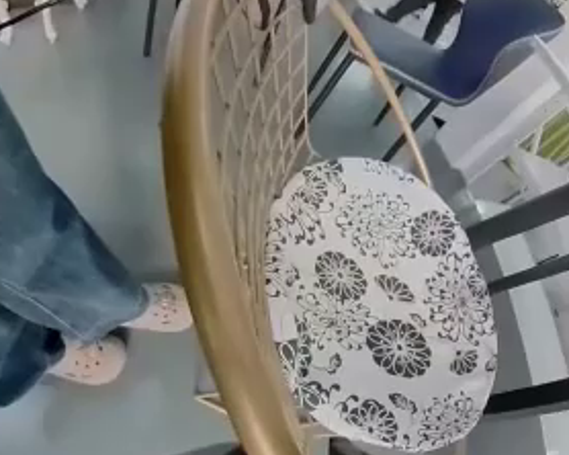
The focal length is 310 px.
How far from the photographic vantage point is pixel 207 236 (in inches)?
3.24

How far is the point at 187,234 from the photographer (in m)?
0.082

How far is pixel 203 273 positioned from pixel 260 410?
0.042 meters

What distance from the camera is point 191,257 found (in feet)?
0.264

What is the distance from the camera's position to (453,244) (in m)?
0.437

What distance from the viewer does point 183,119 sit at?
0.089m

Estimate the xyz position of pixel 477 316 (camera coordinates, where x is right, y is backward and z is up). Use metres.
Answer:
(0.285, -0.393, -0.123)

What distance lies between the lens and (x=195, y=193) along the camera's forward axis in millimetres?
85

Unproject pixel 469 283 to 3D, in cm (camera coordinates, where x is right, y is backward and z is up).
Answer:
(27.9, -41.6, -7.7)

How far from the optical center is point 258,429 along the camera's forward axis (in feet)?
0.251

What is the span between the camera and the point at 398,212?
0.452 metres
